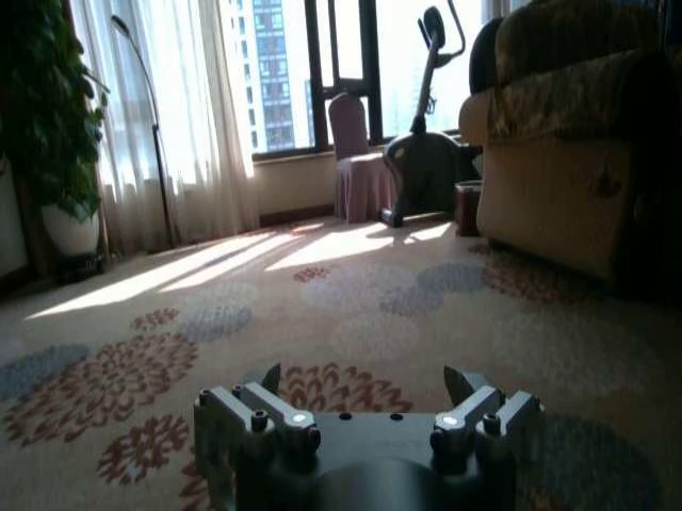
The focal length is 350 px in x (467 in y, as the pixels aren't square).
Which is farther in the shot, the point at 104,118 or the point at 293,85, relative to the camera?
the point at 293,85

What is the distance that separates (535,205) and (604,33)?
33.33 inches

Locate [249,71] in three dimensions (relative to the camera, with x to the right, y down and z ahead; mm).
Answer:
(-923, -1358, 3346)

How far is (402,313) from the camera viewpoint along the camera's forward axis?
4.612ft

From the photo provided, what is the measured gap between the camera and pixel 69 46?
2413 mm

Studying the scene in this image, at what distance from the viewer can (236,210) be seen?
3.29m

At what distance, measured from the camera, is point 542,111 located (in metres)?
1.37

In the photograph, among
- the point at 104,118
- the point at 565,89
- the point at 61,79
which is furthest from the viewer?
the point at 104,118

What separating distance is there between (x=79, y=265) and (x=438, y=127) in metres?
3.44

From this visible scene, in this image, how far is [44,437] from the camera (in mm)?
975

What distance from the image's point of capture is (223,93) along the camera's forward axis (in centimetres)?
313.7

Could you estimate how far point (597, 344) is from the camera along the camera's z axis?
1.07 meters

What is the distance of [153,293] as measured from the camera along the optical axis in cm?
201.6

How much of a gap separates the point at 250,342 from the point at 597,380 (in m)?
1.12

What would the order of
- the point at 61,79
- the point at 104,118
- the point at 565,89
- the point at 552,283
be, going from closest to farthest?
1. the point at 565,89
2. the point at 552,283
3. the point at 61,79
4. the point at 104,118

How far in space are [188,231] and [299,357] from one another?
8.040ft

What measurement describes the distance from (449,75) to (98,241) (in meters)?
3.52

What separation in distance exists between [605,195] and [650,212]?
218 millimetres

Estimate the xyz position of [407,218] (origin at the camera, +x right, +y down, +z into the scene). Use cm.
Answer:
(53.3, -25.9, 297.7)

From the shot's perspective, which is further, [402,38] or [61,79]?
[402,38]

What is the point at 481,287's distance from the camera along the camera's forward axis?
154.9 centimetres

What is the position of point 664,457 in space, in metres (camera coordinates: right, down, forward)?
(0.646, 0.302, 0.699)

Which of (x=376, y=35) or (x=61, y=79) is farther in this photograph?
(x=376, y=35)
